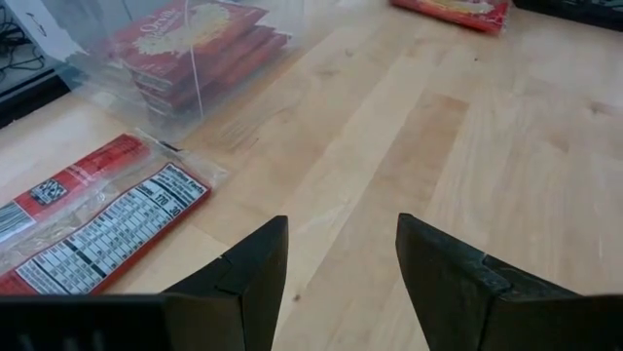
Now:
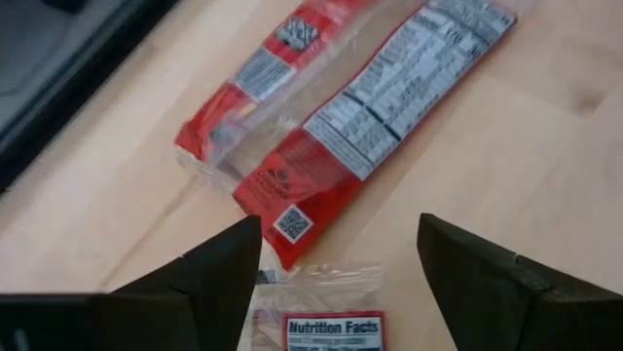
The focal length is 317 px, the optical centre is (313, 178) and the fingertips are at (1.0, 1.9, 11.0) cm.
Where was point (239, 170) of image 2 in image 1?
out of view
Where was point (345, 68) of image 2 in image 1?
[75, 221]
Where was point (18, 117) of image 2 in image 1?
out of view
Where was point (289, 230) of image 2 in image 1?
out of view
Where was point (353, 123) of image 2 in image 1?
[63, 265]
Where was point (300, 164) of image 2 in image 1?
out of view
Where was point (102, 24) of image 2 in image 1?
out of view
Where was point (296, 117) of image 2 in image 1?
[13, 262]
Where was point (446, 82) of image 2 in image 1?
[150, 231]
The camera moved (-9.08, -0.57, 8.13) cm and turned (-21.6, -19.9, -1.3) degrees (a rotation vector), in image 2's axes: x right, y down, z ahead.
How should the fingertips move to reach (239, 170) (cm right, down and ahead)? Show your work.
Match in image 1: out of view, so can't triangulate
Depth by eye ≈ 14.9 cm
Right of the camera = (x − centre x) × depth / focal length = (239 − 313) × 14.9 / 317 = -3.5 cm
Down from the camera = (y − centre y) × depth / focal length = (170 − 178) × 14.9 / 317 = -0.4 cm
From the fingertips = (right, down, depth) − fingertips = (-3.5, -0.4, 14.9) − (1.0, 1.9, 11.0) = (-4.5, -2.3, 3.9) cm
Between the fingers? no
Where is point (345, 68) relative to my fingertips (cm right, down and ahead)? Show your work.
Match in image 1: (75, 221)
Lens distortion: small
Without the rotation = (75, 221) rotated by (21.6, 19.9, 1.3) degrees = (214, 98)
Parallax in x = 214 − 345 = -131 px
Pixels from centre = 214 − 313 = -99 px
Depth = (focal length × move right − pixels from centre × move ahead) / parallax = (317 × (-9.08) − (-99) × 8.13) / (-131) = (-2878.36 − (-804.87)) / (-131) = -2073.49 / (-131) = 15.8 cm
Right of the camera = (x − centre x) × depth / focal length = (345 − 313) × 15.8 / 317 = 1.6 cm
Down from the camera = (y − centre y) × depth / focal length = (68 − 178) × 15.8 / 317 = -5.5 cm
From the fingertips = (right, down, depth) − fingertips = (1.6, -5.5, 15.8) − (1.0, 1.9, 11.0) = (0.6, -7.4, 4.8) cm
Between the fingers? no
